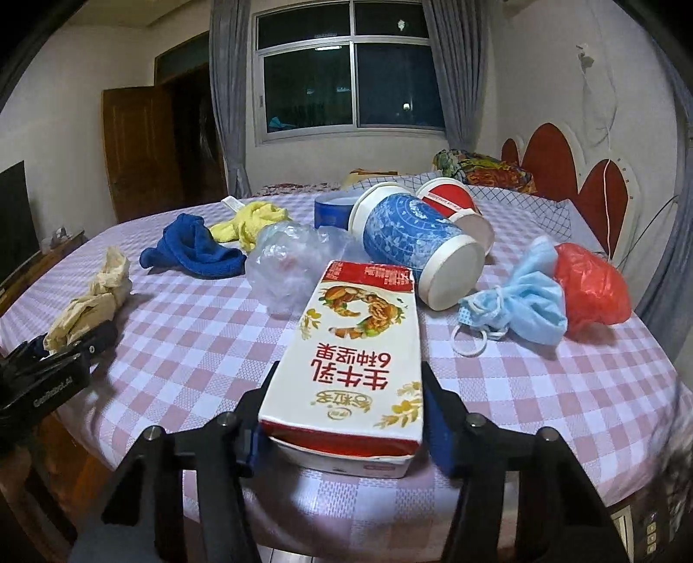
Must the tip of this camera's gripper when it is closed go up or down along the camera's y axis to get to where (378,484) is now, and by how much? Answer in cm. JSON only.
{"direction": "down", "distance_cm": 3.4}

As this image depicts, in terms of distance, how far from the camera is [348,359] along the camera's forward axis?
95mm

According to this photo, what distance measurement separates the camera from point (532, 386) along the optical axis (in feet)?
0.367

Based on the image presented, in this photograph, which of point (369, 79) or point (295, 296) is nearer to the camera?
point (295, 296)

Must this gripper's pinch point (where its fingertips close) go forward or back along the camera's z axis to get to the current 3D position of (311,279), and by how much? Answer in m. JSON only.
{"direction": "forward", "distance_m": 0.031}

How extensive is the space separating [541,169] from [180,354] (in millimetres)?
1780

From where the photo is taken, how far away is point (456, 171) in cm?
143.2

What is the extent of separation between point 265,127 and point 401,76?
50.90 inches

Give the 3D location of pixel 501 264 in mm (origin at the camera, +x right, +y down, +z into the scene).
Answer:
(150, -32, 230)

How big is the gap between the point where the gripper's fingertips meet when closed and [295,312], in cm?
6.2

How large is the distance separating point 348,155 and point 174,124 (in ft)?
6.707

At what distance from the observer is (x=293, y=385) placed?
84 millimetres

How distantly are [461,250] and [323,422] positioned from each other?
115 millimetres

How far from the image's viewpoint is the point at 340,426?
0.072m

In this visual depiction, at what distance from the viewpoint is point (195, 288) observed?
21.2cm

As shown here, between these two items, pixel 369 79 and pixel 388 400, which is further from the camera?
pixel 369 79

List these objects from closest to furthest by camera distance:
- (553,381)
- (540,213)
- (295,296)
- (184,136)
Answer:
(553,381) → (295,296) → (540,213) → (184,136)

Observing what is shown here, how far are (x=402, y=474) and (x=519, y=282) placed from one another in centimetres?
12.5

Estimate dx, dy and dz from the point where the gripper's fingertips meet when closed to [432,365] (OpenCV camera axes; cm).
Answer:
(4.4, 0.0, 0.5)

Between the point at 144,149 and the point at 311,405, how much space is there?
298.3 centimetres

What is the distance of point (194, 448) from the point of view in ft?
0.207

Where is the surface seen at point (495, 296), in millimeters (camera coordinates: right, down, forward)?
(86, -1, 139)

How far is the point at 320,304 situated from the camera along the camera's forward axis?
0.402ft

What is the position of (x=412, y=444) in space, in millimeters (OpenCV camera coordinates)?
(19, 44, 69)

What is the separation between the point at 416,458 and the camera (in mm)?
89

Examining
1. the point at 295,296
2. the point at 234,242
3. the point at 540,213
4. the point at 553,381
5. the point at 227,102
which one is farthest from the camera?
the point at 227,102
